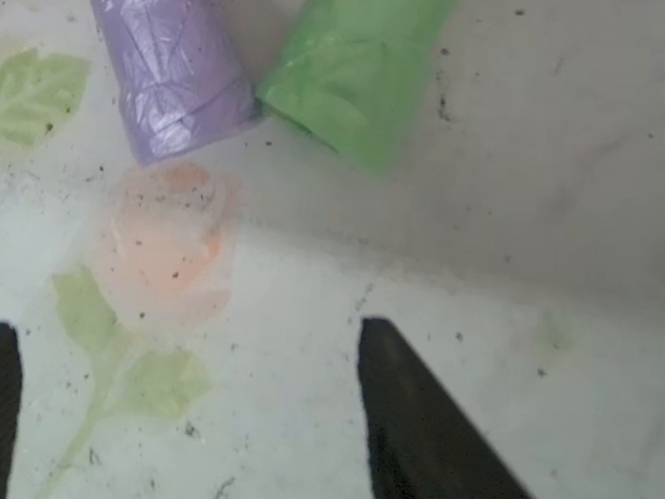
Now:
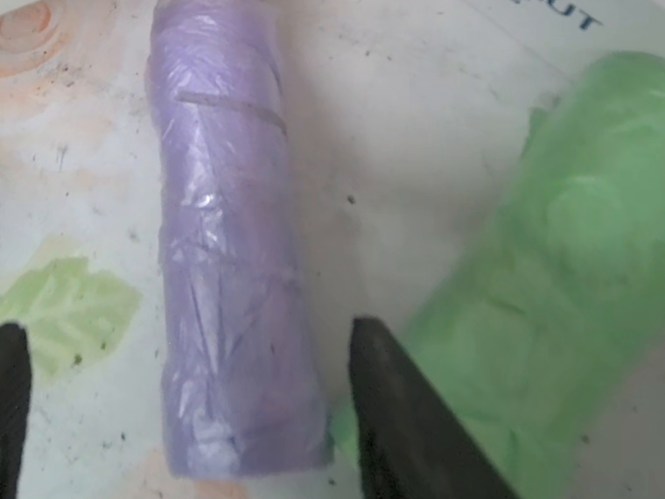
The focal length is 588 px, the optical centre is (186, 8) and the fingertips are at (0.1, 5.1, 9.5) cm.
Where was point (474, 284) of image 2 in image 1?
out of view
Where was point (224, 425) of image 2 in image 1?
[173, 113]
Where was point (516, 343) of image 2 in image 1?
out of view
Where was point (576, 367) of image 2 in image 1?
out of view
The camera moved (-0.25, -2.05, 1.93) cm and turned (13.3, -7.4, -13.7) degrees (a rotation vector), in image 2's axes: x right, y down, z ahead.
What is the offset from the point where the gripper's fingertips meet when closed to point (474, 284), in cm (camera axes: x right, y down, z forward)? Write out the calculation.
Match in image 1: out of view, so can't triangulate
Estimated depth ≈ 12.2 cm
Right of the camera ≈ 6.0 cm
Down from the camera ≈ 5.3 cm
From the fingertips = (right, down, depth) - fingertips = (6.0, 5.3, 12.2) - (0.1, 5.1, 9.5) = (5.9, 0.2, 2.7) cm
Between the fingers? no
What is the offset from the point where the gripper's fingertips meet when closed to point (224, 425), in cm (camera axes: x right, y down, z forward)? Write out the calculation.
Match in image 1: (173, 113)
Lens distortion: small, but non-square pixels can throw off triangulation
Estimated depth ≈ 12.2 cm
Right of the camera ≈ 0.8 cm
Down from the camera ≈ 8.1 cm
From the fingertips = (right, down, depth) - fingertips = (0.8, 8.1, 12.2) - (0.1, 5.1, 9.5) = (0.7, 3.0, 2.7) cm
Between the fingers? no
